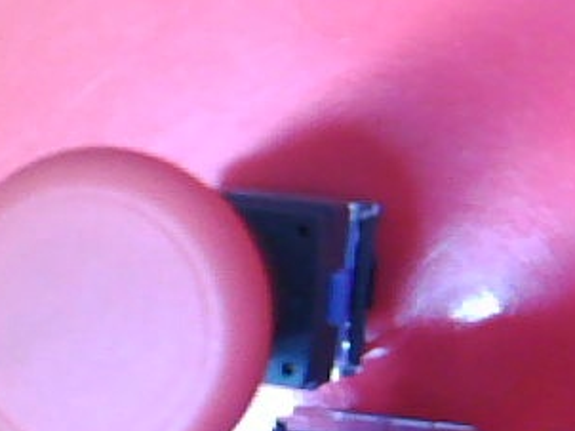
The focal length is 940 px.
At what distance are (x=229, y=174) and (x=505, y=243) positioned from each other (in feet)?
0.174

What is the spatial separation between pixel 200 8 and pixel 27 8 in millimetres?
35

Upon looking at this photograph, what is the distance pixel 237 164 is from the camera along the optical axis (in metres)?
0.178

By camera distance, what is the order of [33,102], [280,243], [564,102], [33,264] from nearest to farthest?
[33,264], [280,243], [564,102], [33,102]

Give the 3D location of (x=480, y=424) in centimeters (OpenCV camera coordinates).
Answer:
(3.5, 3.8, 16.6)

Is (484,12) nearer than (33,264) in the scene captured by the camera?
No

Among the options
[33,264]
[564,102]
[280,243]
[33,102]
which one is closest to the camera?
[33,264]

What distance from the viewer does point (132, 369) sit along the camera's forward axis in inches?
4.03

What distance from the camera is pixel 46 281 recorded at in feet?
0.344

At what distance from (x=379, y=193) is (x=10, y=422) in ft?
0.274

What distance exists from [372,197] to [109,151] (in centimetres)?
7.3

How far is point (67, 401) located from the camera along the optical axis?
105 mm

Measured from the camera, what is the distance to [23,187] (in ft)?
0.349

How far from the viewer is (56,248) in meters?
0.105

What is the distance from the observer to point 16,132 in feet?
0.624

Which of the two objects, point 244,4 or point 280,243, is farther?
point 244,4

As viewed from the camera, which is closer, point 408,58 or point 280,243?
point 280,243

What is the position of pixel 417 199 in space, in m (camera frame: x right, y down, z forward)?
(0.024, -0.003, 0.169)

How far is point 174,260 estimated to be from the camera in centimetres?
10.1

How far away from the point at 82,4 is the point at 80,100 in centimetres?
1.8

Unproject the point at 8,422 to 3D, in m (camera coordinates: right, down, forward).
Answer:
(-0.031, 0.023, 0.107)

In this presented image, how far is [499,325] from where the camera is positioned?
16.5cm

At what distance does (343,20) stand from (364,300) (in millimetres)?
51
